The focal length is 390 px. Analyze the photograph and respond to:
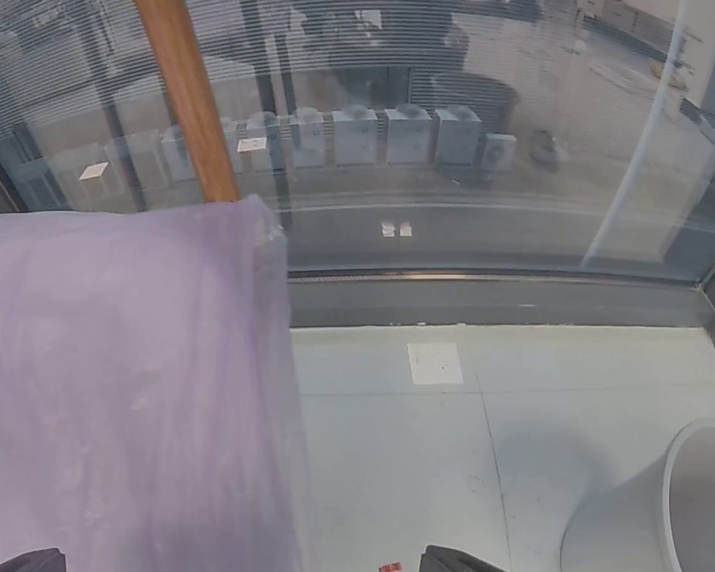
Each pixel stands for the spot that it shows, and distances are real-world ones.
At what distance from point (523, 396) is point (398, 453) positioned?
24.6 cm

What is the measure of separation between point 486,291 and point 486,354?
0.116 meters

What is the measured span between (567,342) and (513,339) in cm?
11.6

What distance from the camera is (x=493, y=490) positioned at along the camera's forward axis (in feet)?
1.737

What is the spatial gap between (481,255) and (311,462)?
19.03 inches

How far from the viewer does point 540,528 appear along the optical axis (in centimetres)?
49.3

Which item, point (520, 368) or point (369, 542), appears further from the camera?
point (520, 368)

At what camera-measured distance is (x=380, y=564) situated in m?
0.445

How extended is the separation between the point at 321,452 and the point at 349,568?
17.9 cm

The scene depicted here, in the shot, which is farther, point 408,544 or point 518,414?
point 518,414

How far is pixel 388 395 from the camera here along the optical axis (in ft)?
2.074

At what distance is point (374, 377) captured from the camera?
65.7 centimetres

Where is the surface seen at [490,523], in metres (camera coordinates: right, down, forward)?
(0.211, 0.322, 0.496)

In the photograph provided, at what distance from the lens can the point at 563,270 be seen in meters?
0.789

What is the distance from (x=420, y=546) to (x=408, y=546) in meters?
0.017

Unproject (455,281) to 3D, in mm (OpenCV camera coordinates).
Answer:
(183, -10, 751)

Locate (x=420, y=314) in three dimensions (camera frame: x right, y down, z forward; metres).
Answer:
(0.113, 0.049, 0.711)

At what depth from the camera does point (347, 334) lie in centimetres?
71.9

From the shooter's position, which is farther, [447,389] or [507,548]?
[447,389]

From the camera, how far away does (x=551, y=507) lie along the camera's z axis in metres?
0.517

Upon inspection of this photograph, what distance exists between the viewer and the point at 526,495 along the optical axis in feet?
1.730
